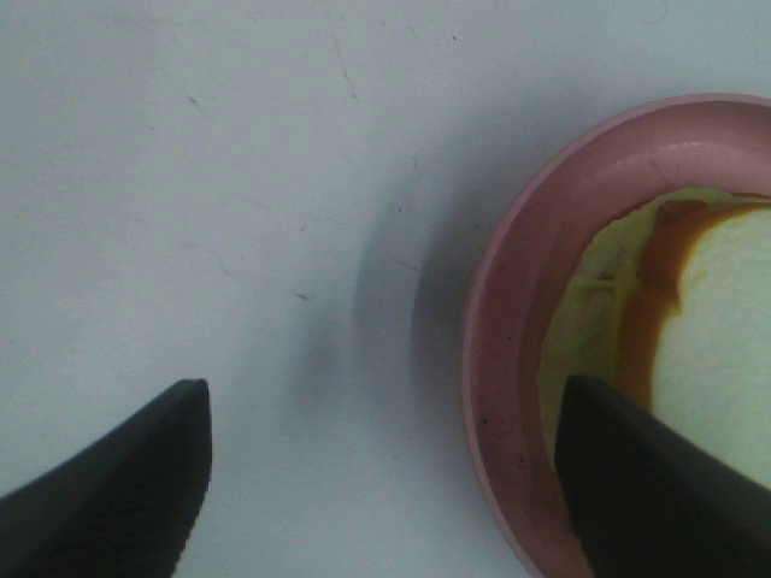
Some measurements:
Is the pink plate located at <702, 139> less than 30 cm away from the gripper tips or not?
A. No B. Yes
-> B
